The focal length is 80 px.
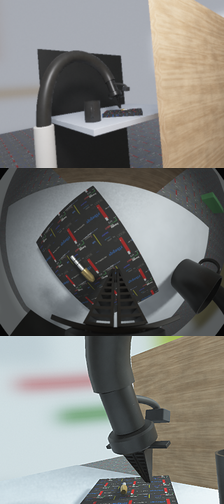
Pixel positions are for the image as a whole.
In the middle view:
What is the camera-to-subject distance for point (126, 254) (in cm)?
12.6

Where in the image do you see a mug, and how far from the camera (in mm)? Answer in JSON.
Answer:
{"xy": [192, 281], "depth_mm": 95}

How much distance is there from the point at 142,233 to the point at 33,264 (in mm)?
298

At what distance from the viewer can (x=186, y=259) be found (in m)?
0.146

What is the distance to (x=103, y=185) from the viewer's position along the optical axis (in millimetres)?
119

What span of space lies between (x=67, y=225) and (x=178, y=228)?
0.218 meters

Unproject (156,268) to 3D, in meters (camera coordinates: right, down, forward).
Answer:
(0.095, 0.034, 0.154)

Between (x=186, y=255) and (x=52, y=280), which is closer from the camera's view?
(x=186, y=255)

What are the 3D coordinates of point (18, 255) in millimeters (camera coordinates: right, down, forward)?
(-337, 13, 159)

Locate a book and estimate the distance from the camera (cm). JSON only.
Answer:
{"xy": [94, 250], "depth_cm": 12.6}

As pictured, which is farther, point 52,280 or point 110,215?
point 52,280

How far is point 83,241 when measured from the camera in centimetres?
12.3

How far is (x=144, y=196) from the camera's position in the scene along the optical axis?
122 mm

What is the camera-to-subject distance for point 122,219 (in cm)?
13.5

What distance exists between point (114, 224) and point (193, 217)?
208 millimetres

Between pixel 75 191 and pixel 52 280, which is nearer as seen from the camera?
pixel 75 191

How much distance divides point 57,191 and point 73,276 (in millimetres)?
185

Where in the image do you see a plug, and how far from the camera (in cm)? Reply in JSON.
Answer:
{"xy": [84, 271], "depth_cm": 12.2}

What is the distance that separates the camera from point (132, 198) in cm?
12.5

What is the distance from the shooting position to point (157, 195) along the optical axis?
0.392ft
